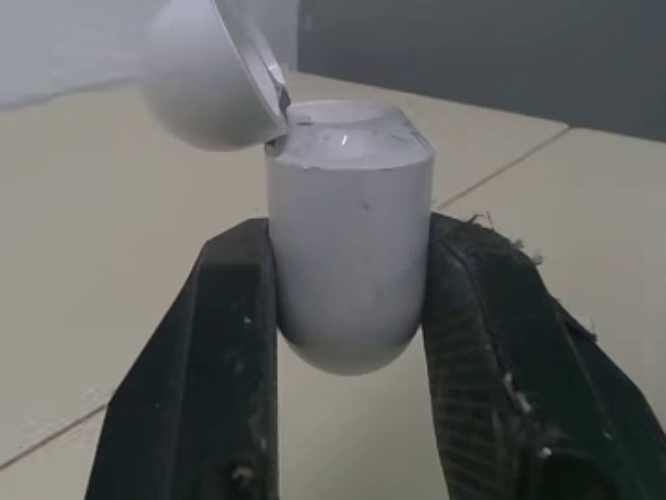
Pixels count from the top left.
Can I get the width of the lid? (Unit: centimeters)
1.7 cm

